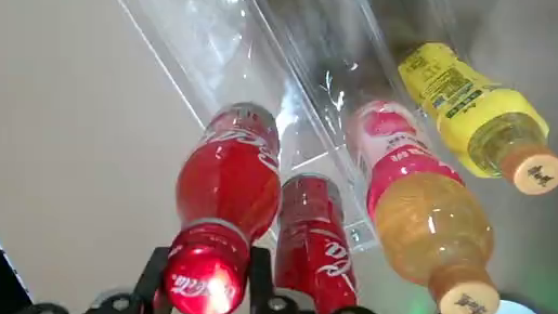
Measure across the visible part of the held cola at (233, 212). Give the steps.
True size ≈ 4.2 cm
Opposite edges: (177, 206), (275, 217)
Size in the image = √((275 − 177)² + (217 − 206)²) = 99 px
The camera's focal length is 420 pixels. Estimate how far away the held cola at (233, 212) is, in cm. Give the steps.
Distance = focal length × true size ÷ size in the image = 420 × 4.2 ÷ 99 = 17.8 cm
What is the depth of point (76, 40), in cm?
48.4
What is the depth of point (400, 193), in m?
0.268
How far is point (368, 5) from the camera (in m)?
0.434
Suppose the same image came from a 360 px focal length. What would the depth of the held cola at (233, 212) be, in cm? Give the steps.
Distance = focal length × true size ÷ size in the image = 360 × 4.2 ÷ 99 = 15.3 cm
